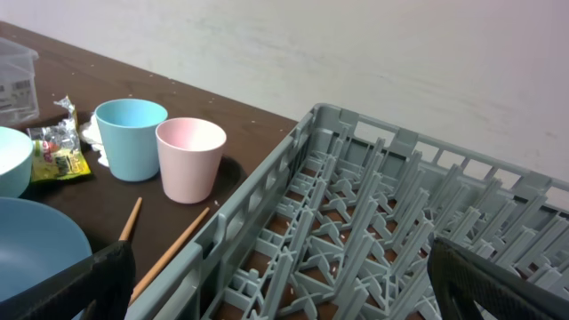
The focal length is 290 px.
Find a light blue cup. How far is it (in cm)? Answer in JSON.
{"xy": [129, 116], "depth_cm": 35.7}
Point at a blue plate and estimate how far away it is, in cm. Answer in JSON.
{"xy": [44, 244], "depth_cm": 23.2}
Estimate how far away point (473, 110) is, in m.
0.517
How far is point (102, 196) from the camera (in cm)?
32.3
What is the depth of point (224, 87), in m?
0.660
